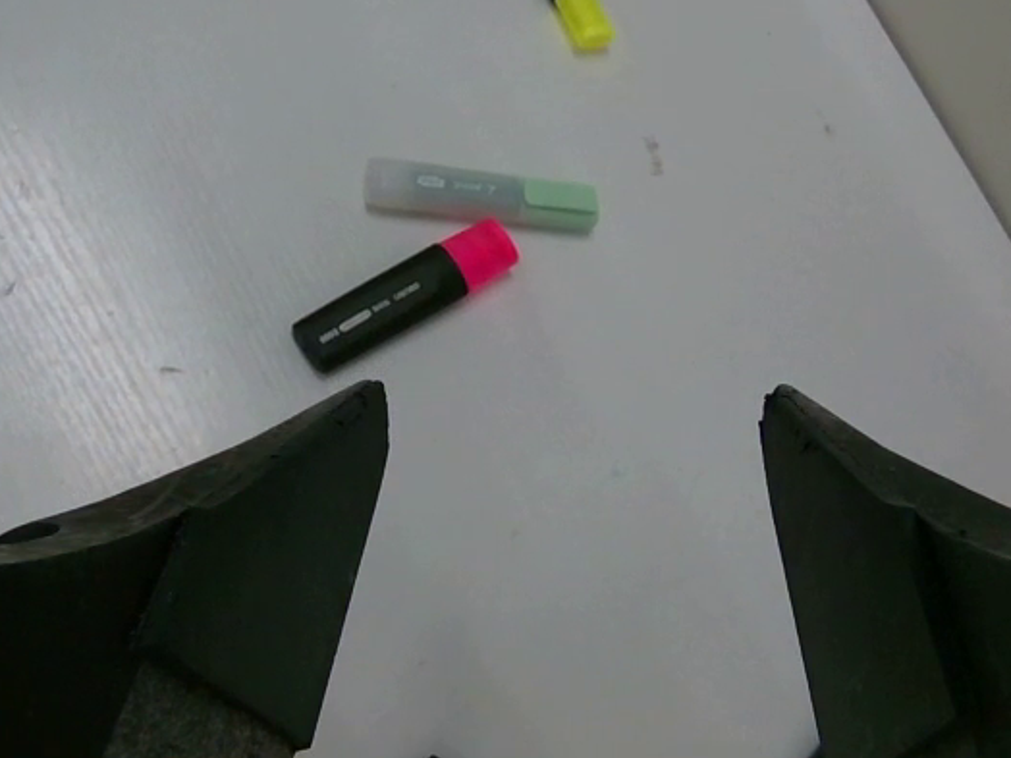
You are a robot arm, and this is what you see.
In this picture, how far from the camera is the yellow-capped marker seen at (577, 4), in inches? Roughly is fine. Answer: 17 in
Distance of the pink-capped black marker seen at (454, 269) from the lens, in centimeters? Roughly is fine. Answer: 33 cm
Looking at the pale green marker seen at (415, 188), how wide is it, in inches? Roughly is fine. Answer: 1 in
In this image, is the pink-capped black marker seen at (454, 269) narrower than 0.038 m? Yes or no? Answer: yes
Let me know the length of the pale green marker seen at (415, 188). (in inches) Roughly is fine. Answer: 5 in
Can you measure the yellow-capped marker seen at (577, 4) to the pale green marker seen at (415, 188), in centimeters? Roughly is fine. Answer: 16 cm
